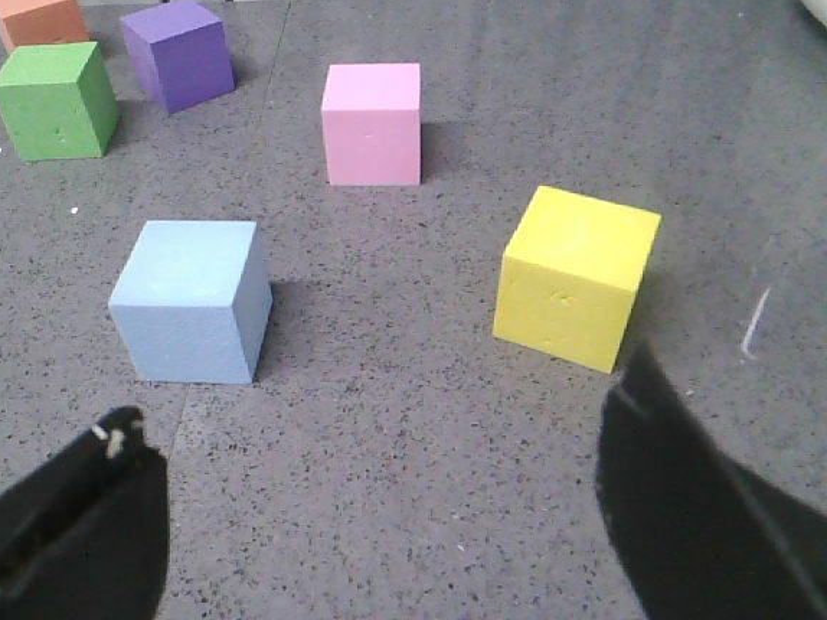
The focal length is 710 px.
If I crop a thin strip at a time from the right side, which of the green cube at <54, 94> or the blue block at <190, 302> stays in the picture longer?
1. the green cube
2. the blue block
1.
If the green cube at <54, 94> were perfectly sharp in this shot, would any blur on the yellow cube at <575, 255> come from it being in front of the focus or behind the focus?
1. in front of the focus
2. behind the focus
1.
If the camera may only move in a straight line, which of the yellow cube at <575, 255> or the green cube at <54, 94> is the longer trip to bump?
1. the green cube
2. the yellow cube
1.
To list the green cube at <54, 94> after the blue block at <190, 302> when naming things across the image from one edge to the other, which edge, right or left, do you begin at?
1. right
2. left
1.
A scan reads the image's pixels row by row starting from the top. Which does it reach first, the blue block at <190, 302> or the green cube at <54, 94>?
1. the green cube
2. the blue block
1.
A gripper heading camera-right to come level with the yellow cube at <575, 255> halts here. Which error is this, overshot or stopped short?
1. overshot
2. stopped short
2.
